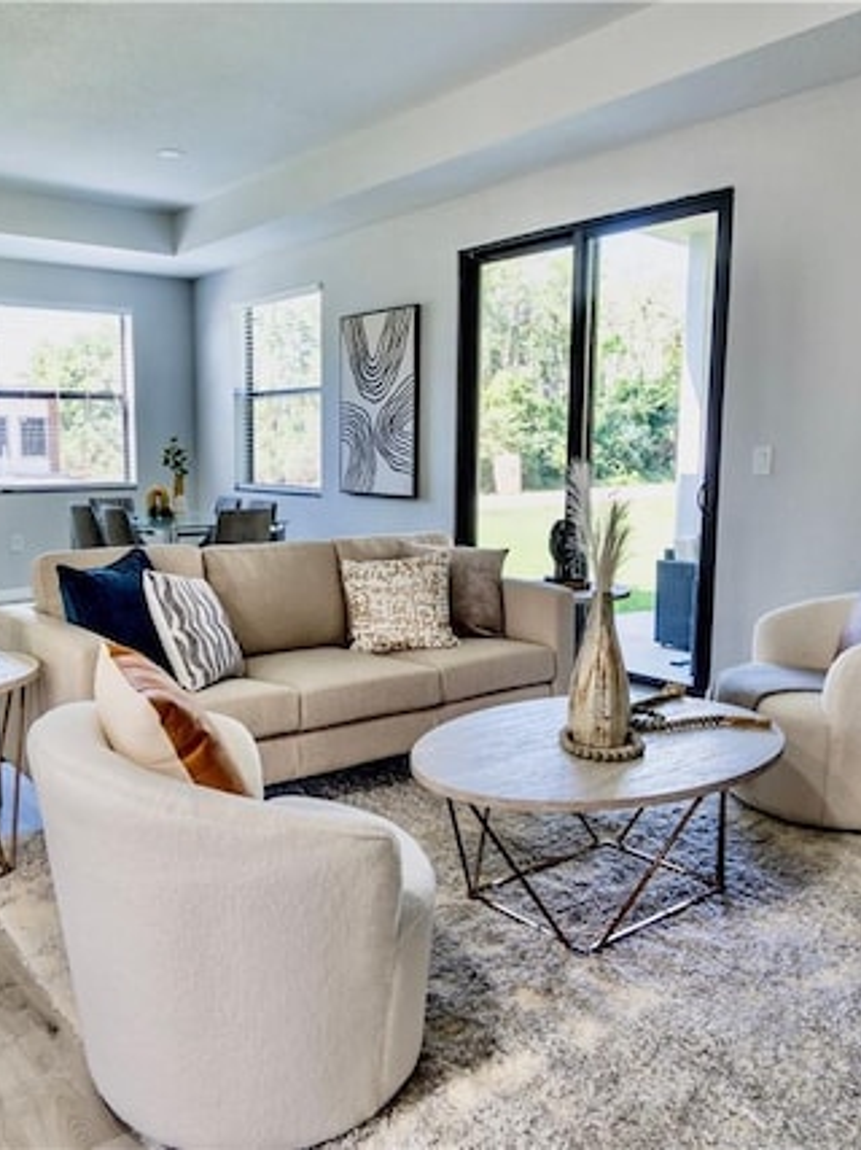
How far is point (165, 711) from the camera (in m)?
1.614
